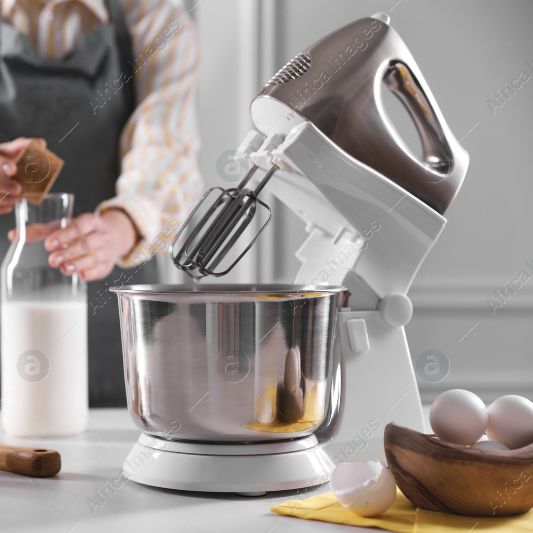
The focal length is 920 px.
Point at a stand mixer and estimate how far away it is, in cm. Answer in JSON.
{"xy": [333, 281], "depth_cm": 87.9}
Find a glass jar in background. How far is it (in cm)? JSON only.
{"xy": [43, 329], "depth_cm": 102.0}
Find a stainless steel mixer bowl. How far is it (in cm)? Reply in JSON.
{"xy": [231, 359], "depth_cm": 75.8}
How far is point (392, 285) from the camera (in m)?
0.861
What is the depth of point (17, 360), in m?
1.023
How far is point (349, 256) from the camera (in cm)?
86.7
